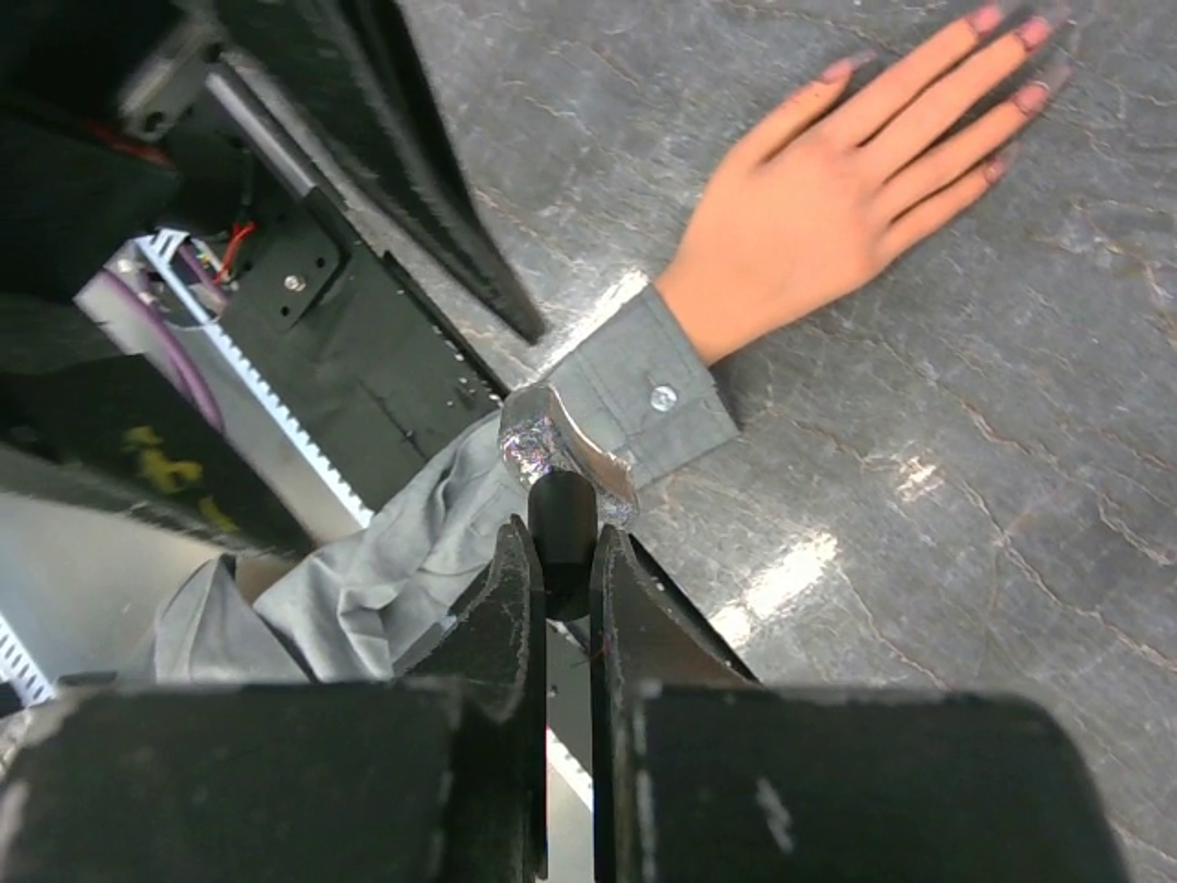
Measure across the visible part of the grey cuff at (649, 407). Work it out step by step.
Actual size ~ 8.1 cm
Edges: (599, 330), (685, 463)
Size in the image = sqrt((685 - 599)**2 + (463 - 330)**2) = 158 px
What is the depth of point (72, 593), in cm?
55.8
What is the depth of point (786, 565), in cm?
36.5
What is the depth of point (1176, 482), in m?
0.303
